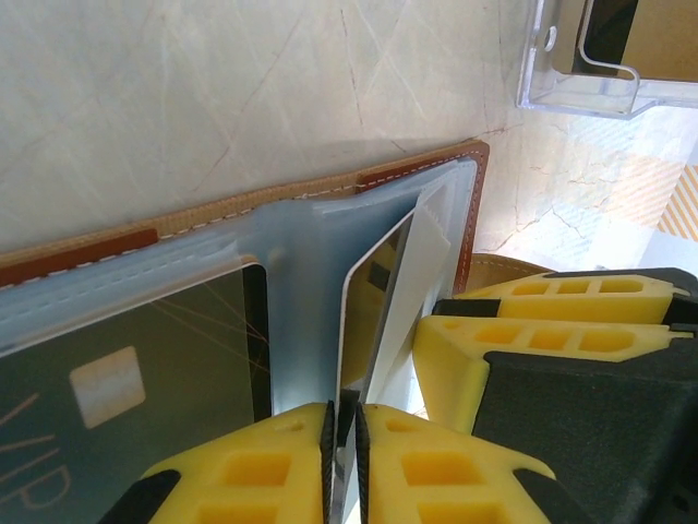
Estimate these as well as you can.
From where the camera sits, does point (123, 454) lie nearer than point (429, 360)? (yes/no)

Yes.

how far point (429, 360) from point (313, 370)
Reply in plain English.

About 35 mm apart.

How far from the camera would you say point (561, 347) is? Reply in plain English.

Estimated at 94 mm.

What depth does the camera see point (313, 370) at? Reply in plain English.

Maybe 98 mm.

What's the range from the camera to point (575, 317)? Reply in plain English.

Roughly 115 mm.

